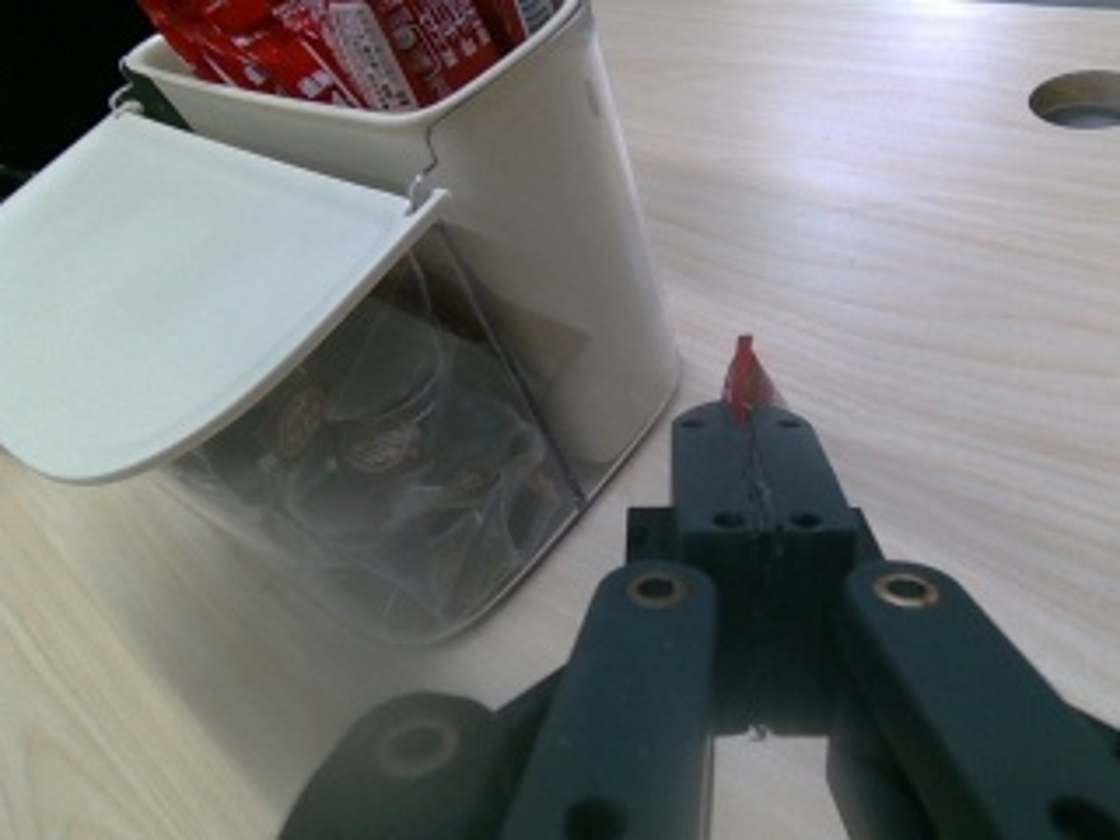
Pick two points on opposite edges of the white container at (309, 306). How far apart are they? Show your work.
Actual span ~ 19.6 cm
Edge pixels: (131, 80), (592, 493)
Span in the image = sqrt((592 - 131)**2 + (493 - 80)**2) = 619 px
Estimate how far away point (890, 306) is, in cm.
28.4
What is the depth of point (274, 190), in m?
0.185
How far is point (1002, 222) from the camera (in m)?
0.301
